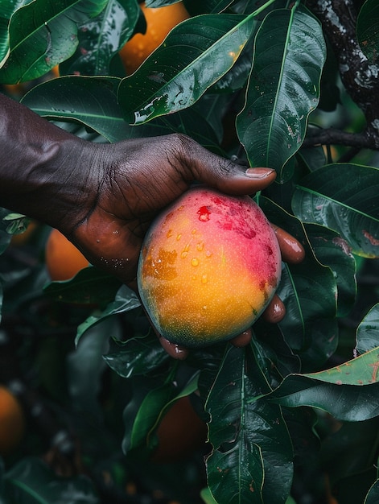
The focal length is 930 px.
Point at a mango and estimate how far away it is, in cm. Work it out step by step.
Position in the image: (208, 268)
Endpoints: (179, 344), (235, 197)
Size in the image = √((235 - 179)² + (344 - 197)²) = 157 px
Real size ≈ 10.2 cm
Distance from the camera = focal length · real size / size in the image = 930 · 10.2 / 157 = 60.4 cm
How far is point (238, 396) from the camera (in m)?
0.67
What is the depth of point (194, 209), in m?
0.61
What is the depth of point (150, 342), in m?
0.72
